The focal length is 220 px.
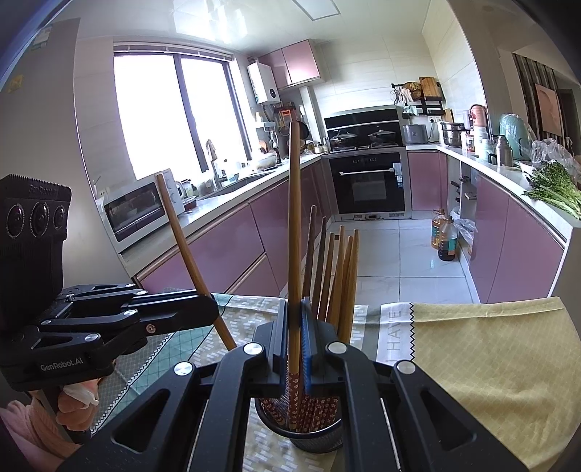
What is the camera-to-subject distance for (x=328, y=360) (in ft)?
0.25

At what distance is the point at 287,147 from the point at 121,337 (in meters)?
2.85

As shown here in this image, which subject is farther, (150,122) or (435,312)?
(150,122)

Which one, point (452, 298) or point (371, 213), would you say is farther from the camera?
point (371, 213)

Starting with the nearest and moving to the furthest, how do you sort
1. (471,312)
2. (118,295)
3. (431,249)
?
(118,295), (471,312), (431,249)

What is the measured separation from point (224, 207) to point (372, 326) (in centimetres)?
88.7

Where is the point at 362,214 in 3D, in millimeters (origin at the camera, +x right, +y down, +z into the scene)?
(789, -415, 2386)

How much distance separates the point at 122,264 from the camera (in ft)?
1.62

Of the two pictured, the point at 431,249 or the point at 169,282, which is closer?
the point at 169,282

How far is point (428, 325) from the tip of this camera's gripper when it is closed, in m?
0.25

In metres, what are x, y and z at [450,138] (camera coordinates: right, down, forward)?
(1.367, -0.977, 1.381)

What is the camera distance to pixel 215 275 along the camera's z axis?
37.37 inches

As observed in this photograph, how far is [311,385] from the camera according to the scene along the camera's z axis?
2.64 inches

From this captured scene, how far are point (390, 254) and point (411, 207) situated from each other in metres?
0.77

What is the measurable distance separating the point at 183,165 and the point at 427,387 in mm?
1885

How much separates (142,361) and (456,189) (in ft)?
6.71

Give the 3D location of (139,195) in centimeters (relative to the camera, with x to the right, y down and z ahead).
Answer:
(-66.3, -24.6, 78.4)

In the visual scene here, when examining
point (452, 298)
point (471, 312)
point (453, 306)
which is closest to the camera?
point (471, 312)

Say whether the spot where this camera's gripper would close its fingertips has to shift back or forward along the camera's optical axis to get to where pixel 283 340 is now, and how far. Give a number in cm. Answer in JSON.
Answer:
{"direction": "back", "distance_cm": 4.2}

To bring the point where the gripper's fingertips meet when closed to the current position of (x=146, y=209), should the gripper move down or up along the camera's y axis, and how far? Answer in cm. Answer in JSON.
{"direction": "up", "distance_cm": 22.2}

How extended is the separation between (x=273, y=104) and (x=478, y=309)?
2834 millimetres

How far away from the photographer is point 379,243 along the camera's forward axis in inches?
75.81

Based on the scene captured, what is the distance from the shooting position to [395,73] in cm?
178.8

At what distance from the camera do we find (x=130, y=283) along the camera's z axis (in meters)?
0.51

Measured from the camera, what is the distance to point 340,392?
0.07 meters

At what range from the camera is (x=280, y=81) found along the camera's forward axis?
2.14 m

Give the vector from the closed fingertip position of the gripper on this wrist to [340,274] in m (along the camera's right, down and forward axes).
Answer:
(0.038, -0.018, 0.048)
